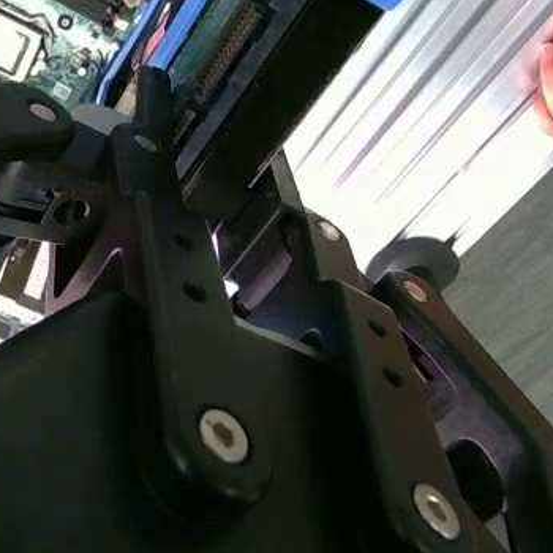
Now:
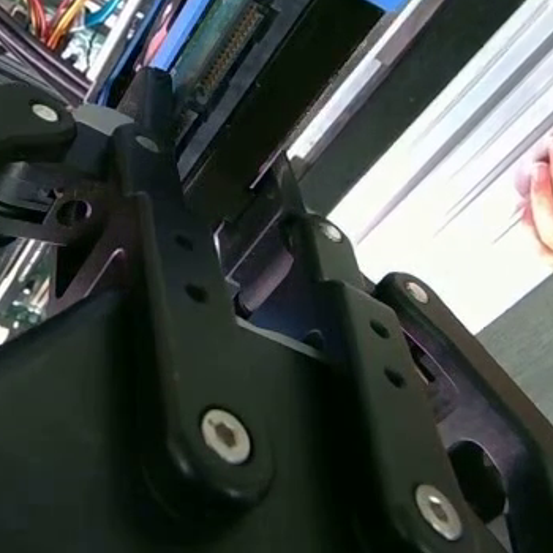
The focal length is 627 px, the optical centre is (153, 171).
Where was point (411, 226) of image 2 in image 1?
[430, 115]
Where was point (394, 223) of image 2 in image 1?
[414, 113]
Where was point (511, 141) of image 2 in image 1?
[519, 25]
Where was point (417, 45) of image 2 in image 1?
out of view
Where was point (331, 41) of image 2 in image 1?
on the gripper
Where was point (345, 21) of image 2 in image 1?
on the gripper
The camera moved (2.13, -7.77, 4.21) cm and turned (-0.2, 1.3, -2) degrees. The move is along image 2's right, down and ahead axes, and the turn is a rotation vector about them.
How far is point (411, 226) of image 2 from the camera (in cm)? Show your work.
Match in image 1: (430, 115)
Lens distortion: small
Without the rotation = (430, 115) rotated by (0.2, -1.3, 2) degrees = (415, 123)
Parallax in y = 123 - 226 = -103 px
Pixels from centre = 123 - 171 = -48 px
Depth = (focal length * move down - pixels from centre * move ahead) / parallax = (627 * (-7.77) - (-48) * 4.21) / (-103) = (-4871.79 - (-202.08)) / (-103) = -4669.71 / (-103) = 45.3 cm
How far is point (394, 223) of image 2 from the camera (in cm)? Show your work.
Match in image 1: (414, 113)
Lens distortion: small
Without the rotation = (414, 113) rotated by (0.2, -1.3, 2) degrees = (399, 120)
Parallax in y = 120 - 223 = -103 px
Pixels from centre = 120 - 171 = -51 px
Depth = (focal length * move down - pixels from centre * move ahead) / parallax = (627 * (-7.77) - (-51) * 4.21) / (-103) = (-4871.79 - (-214.71)) / (-103) = -4657.08 / (-103) = 45.2 cm
